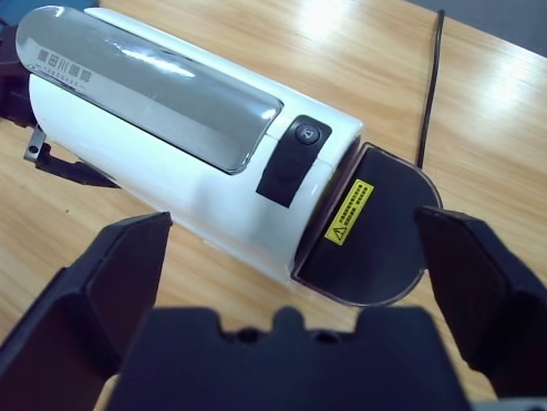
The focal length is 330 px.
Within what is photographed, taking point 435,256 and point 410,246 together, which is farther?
point 410,246

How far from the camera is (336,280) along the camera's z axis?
0.196m

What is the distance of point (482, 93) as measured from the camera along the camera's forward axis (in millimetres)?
408

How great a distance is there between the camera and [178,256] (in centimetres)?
38.2

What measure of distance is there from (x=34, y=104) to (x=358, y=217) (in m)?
0.211

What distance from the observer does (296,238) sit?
0.169 m

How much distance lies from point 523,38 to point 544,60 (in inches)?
46.52

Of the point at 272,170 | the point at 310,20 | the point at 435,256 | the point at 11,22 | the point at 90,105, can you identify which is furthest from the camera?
the point at 11,22

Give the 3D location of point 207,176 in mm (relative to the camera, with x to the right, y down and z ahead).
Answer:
(-34, -15, 176)

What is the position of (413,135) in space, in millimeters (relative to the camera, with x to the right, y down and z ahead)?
(170, -84, 400)

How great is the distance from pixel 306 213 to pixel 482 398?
0.976 feet

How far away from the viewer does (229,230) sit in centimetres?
18.9

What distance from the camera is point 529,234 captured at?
13.83 inches

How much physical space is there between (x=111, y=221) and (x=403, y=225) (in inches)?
13.47

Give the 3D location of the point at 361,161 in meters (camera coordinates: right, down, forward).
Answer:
(0.058, -0.029, 0.218)

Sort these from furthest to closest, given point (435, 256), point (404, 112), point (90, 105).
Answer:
point (404, 112) > point (90, 105) > point (435, 256)

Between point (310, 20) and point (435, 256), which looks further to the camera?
point (310, 20)

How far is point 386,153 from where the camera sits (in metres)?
0.216

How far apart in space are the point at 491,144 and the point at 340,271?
0.310 m

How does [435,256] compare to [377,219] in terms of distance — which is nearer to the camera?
[435,256]

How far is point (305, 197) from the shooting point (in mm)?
162

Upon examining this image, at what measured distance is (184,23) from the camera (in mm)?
479

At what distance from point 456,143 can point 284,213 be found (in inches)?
12.64
